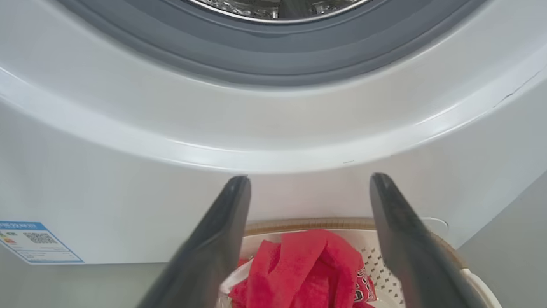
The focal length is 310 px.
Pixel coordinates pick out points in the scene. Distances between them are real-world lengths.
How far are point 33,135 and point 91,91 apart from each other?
0.06 metres

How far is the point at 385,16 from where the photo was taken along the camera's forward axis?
8.30 inches

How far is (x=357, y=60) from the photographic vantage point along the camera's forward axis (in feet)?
0.72

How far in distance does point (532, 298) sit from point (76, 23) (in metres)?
0.65

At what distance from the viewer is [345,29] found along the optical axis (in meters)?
0.22

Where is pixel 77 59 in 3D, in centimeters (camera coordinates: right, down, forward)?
(-13.1, -6.3, 21.9)

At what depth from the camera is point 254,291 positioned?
0.27m

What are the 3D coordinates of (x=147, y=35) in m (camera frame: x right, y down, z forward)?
(-0.081, -0.077, 0.210)

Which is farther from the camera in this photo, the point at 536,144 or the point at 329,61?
the point at 536,144

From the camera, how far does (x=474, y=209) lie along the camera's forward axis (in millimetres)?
351

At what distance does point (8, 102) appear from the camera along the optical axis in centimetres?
22.4

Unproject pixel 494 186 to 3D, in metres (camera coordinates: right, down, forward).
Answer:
(0.248, 0.036, 0.315)

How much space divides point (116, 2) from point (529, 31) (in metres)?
0.28

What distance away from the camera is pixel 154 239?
381 millimetres

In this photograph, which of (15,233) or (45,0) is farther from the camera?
(15,233)

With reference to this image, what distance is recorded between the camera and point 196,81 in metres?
0.23

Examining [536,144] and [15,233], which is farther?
[15,233]

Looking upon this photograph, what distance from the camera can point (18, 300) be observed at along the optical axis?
427mm

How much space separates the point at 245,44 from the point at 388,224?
0.18 metres

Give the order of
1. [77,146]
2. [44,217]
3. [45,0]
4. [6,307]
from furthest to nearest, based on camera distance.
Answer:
[6,307] > [44,217] > [77,146] > [45,0]

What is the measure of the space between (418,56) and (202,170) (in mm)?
200

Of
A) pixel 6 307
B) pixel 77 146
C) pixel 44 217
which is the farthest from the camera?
pixel 6 307

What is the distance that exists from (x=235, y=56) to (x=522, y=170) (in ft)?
1.02
